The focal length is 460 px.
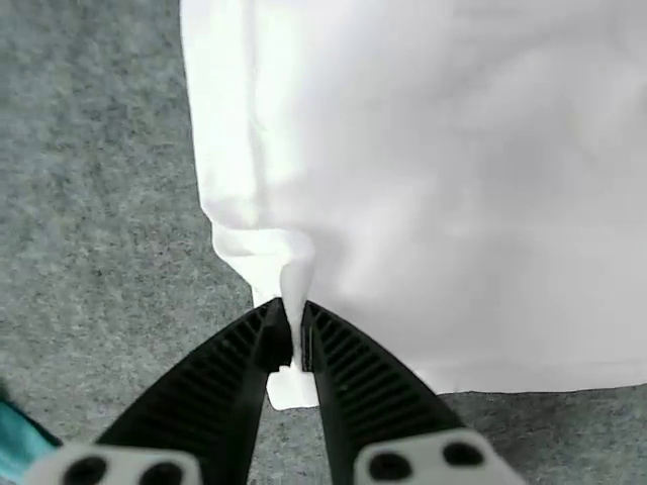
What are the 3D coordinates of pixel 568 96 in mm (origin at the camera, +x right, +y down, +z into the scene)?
(80, -44, 144)

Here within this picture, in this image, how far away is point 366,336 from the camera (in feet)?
0.37

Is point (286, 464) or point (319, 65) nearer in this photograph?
point (319, 65)

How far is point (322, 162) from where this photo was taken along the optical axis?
5.72 inches

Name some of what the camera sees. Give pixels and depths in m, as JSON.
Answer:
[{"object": "white shirt", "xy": [425, 182], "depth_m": 0.149}]

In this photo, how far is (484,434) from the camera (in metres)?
0.23

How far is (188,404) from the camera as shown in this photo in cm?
9.0

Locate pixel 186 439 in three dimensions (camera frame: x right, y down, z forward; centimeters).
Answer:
(-2.2, 3.6, 8.2)

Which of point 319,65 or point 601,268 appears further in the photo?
point 601,268

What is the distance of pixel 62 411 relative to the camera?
0.698 ft

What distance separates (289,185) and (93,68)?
0.07m

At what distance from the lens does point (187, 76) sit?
0.14 meters

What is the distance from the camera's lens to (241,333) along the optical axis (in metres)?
0.11

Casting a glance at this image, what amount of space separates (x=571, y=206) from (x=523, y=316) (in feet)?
0.15

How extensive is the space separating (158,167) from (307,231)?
0.05 metres

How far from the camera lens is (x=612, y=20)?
132 mm

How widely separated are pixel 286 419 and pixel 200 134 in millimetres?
141

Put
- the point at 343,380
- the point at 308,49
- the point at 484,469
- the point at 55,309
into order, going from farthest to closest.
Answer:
the point at 55,309
the point at 308,49
the point at 343,380
the point at 484,469
